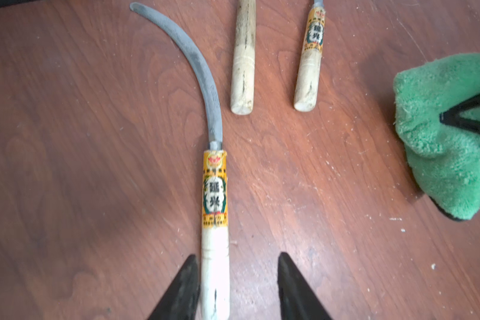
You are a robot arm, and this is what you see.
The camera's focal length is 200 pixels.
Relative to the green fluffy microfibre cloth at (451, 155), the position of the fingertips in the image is lower.
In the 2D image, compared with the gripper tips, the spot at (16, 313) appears lower.
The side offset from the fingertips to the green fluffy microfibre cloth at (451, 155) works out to 22.2 cm to the right.
